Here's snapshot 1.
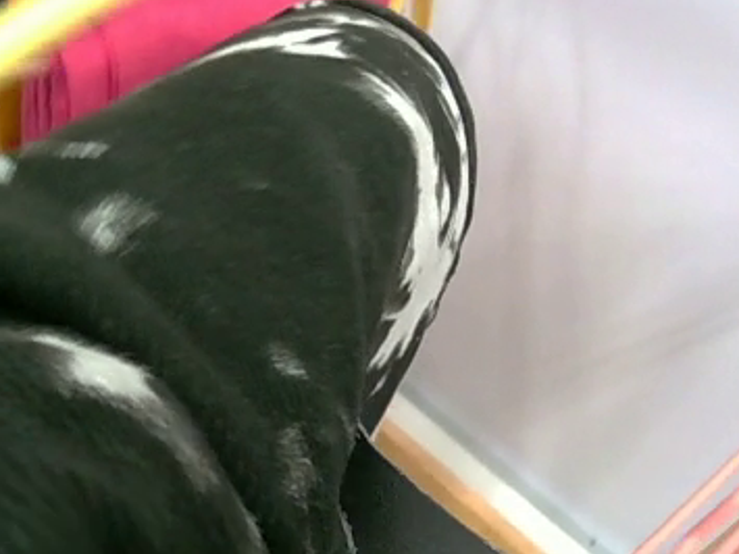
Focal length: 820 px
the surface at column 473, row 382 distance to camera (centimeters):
74.8
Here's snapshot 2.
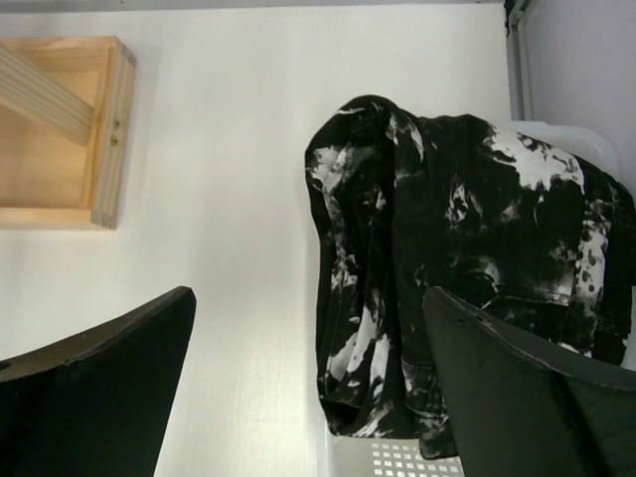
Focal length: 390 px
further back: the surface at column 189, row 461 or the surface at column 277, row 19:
surface at column 277, row 19
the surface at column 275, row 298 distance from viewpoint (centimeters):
45.7
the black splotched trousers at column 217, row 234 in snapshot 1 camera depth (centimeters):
10.0
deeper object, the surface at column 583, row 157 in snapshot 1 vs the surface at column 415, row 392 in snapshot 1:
surface at column 415, row 392 in snapshot 1
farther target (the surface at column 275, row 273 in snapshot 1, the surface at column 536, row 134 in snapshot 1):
surface at column 536, row 134 in snapshot 1
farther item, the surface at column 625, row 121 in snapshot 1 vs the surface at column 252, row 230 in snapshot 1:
surface at column 625, row 121 in snapshot 1
